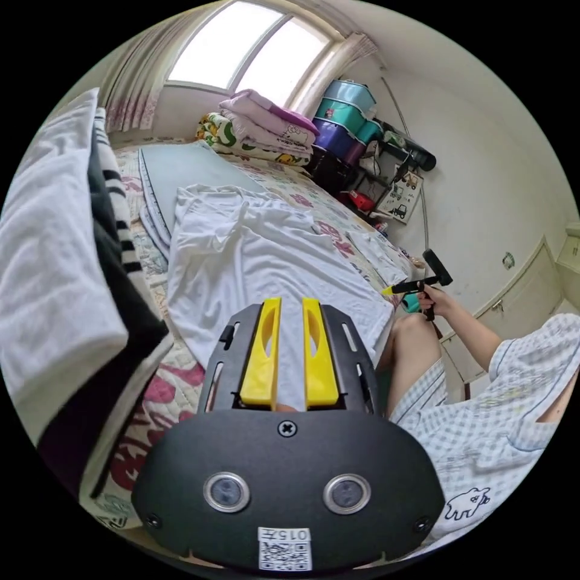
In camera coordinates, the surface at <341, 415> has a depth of 0.049 m.
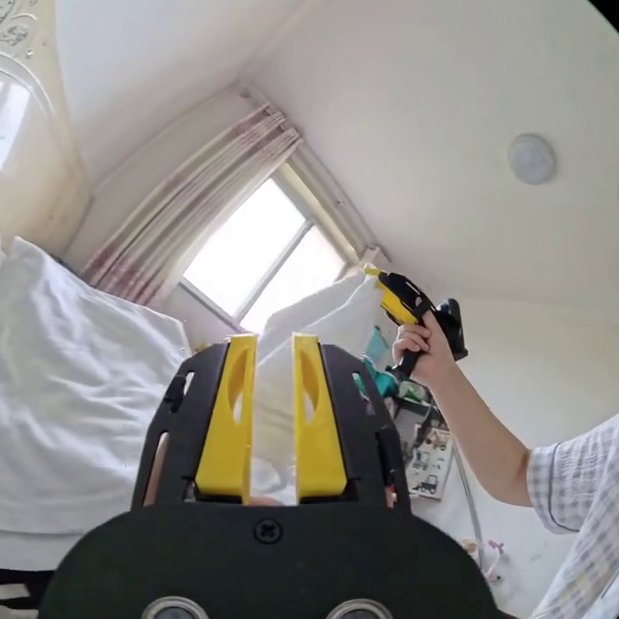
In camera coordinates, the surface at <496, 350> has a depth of 3.027 m.
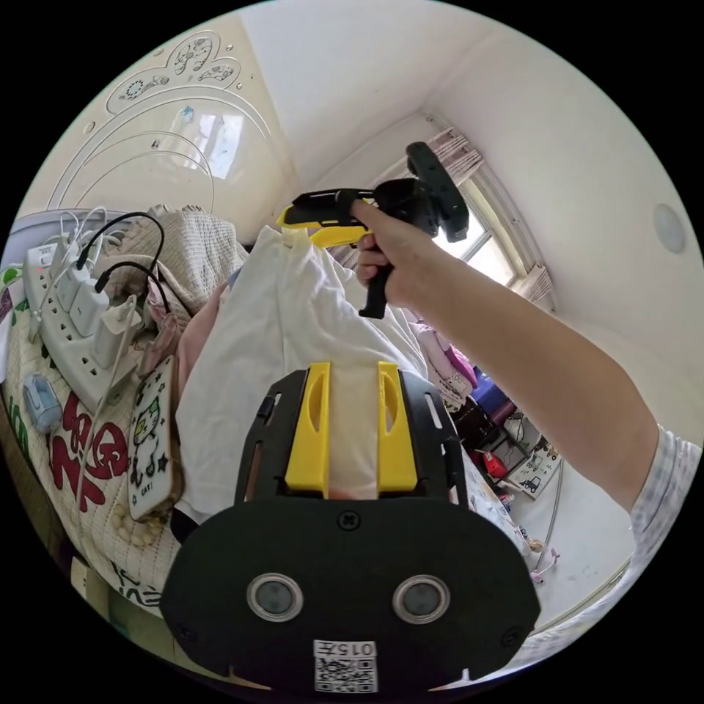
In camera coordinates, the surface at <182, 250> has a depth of 0.408 m.
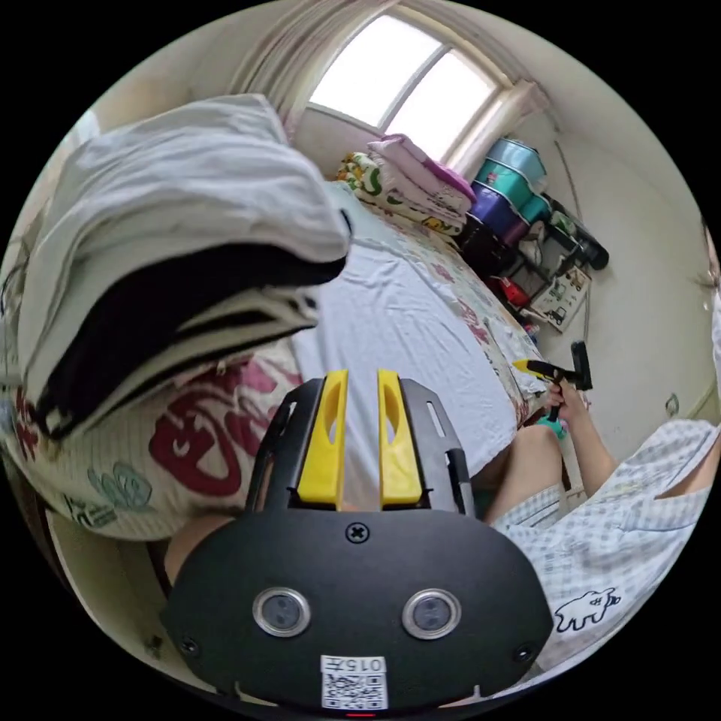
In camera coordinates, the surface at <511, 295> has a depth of 2.053 m.
